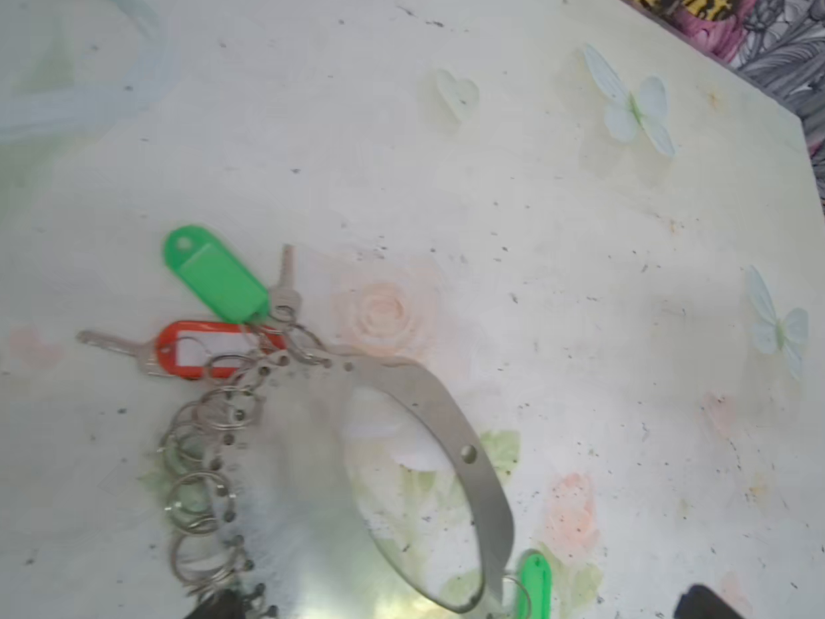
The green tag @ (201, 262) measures 22 mm across.
